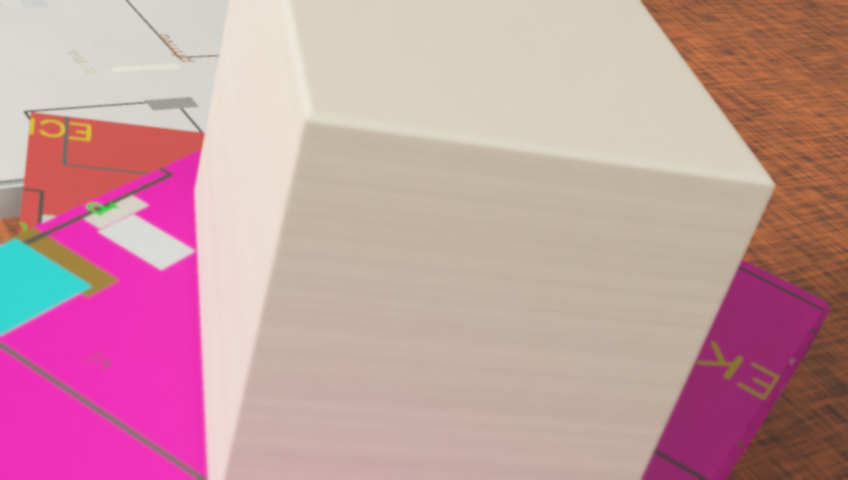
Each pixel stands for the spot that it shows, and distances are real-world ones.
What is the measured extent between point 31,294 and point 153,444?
3.9 cm

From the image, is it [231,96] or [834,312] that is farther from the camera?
[834,312]

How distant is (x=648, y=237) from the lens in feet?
0.53

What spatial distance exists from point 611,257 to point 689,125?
0.068ft

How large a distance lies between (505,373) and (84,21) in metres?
0.25

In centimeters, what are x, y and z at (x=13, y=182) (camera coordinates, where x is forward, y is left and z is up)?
(30.1, 9.6, 1.3)

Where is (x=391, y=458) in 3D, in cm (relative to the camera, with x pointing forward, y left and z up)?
(17.6, 0.4, -3.0)

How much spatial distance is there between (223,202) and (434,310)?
0.06 m

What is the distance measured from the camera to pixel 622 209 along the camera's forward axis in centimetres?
15.9

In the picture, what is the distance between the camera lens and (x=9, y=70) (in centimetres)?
34.3

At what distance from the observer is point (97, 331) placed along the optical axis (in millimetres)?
210

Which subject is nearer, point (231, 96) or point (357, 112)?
point (357, 112)

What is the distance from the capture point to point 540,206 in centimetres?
15.6

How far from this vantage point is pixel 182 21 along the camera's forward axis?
15.55 inches

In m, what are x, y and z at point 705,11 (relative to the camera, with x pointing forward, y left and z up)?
(0.555, -0.121, 0.098)

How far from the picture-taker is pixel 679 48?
1.674 feet

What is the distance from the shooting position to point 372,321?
0.531ft

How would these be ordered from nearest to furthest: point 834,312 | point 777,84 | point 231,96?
1. point 231,96
2. point 834,312
3. point 777,84

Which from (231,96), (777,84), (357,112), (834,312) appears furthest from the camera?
(777,84)

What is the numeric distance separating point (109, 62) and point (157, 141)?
0.271ft

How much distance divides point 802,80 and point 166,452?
38.7 centimetres

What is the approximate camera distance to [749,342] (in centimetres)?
25.7
